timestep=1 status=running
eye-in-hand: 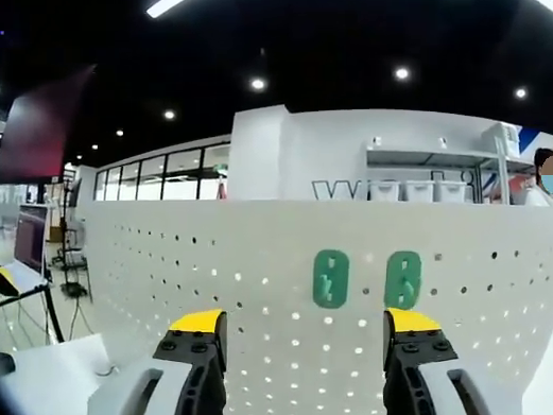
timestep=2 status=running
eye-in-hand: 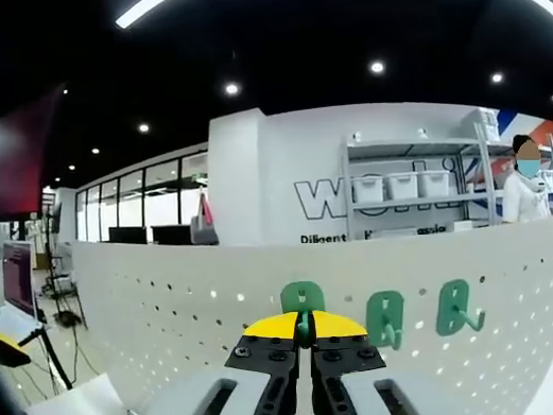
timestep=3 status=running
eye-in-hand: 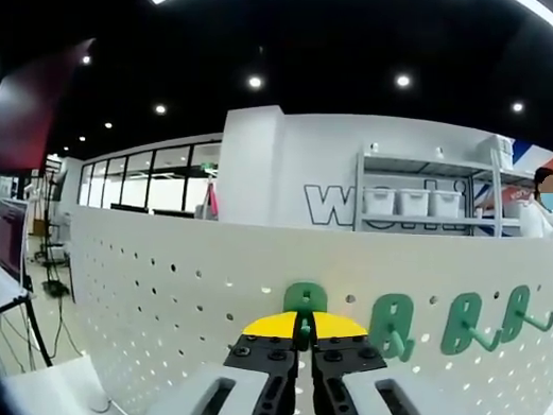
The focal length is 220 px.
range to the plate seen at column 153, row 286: 162 millimetres
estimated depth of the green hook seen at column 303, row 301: 119 millimetres
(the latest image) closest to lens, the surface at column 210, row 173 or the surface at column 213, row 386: the surface at column 213, row 386
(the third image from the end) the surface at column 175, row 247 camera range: 213 millimetres
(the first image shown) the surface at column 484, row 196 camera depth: 1788 millimetres
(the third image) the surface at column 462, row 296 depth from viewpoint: 92 millimetres
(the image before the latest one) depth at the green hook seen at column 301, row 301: 125 millimetres
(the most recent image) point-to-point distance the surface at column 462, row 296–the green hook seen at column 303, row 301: 99 millimetres
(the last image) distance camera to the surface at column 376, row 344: 106 millimetres
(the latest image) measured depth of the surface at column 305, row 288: 120 millimetres
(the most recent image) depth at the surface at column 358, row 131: 2503 millimetres
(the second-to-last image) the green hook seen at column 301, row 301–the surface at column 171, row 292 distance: 127 millimetres
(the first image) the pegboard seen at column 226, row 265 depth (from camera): 187 millimetres
